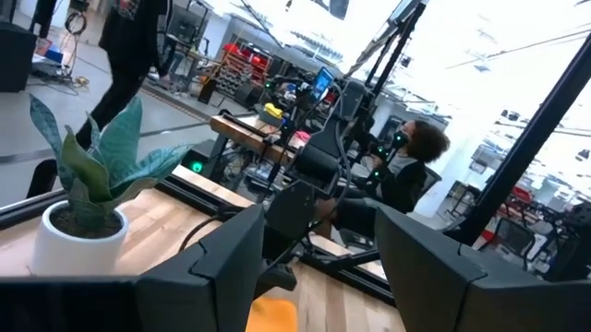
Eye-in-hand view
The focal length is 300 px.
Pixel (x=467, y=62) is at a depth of 4.1 m.
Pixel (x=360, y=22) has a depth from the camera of 4.4 m.
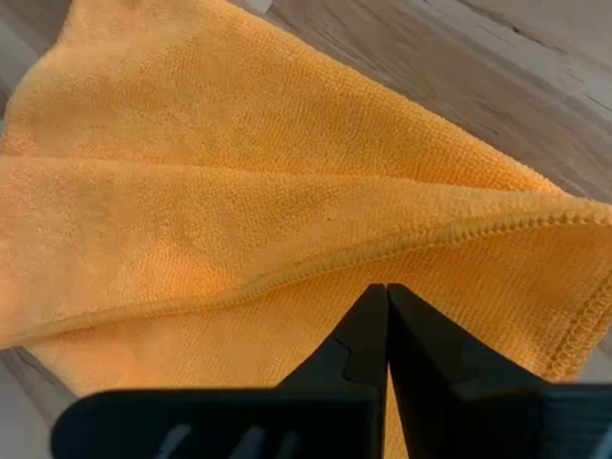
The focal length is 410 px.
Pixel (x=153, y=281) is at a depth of 0.2 m.
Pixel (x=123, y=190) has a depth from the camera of 0.2 m.
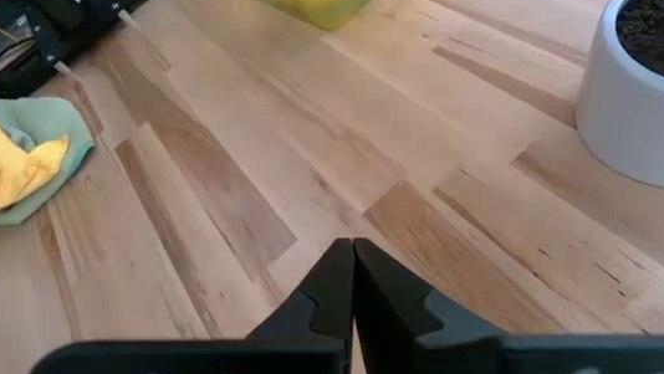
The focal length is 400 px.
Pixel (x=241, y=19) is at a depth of 0.4 m.
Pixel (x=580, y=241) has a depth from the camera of 0.2 m.
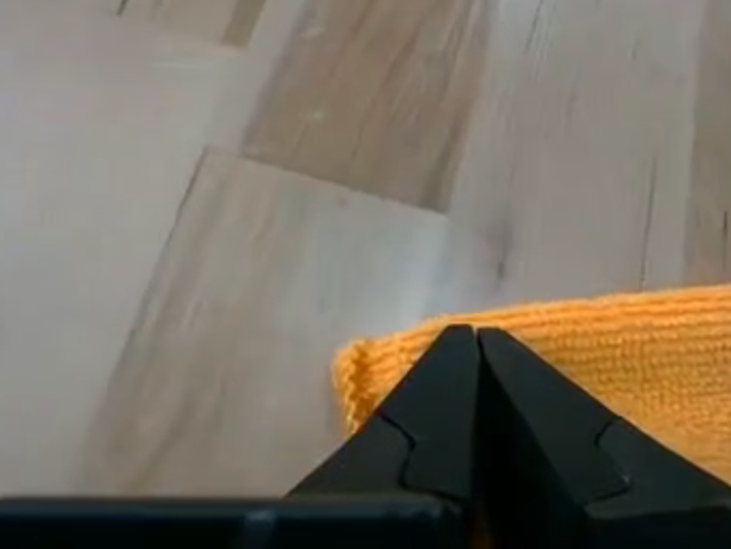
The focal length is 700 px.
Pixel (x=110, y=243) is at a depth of 0.1 m.
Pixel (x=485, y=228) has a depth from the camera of 0.1 m.
